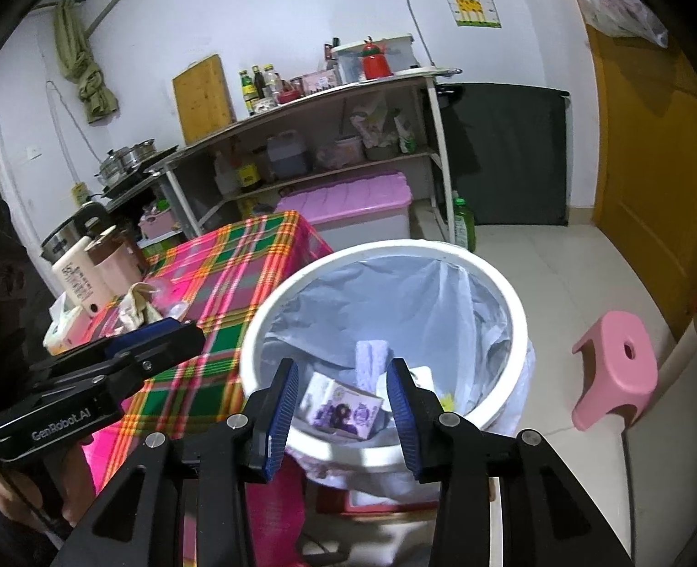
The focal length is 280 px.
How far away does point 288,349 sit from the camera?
0.914 ft

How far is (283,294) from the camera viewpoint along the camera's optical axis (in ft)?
0.95

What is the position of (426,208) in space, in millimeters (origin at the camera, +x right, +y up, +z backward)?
(404, 390, -1399)

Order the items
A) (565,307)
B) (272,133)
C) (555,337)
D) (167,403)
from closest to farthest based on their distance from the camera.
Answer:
(167,403) → (555,337) → (565,307) → (272,133)

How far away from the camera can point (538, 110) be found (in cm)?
82.8

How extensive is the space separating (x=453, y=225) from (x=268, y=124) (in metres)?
0.92

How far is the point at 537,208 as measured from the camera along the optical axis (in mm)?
1091

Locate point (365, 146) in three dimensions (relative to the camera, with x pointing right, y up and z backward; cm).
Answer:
(7.4, 58.3, -109.7)

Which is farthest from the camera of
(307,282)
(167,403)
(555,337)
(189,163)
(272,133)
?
(272,133)

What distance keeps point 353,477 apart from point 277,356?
0.13 m

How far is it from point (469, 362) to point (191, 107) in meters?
1.55

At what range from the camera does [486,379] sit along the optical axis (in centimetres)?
22.6

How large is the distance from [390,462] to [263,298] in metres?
0.23

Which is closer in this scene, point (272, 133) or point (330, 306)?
point (330, 306)

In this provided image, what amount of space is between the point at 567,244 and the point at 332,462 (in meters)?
1.35

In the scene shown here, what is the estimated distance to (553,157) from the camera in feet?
3.05

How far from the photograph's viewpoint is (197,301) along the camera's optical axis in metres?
0.34

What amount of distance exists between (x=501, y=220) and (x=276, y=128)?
1.13 metres

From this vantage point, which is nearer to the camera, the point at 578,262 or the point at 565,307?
the point at 565,307

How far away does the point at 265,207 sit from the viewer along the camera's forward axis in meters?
1.34

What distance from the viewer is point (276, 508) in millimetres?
178

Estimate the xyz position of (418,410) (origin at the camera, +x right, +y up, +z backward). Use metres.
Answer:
(0.023, -0.041, -0.083)

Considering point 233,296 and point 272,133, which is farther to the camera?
point 272,133
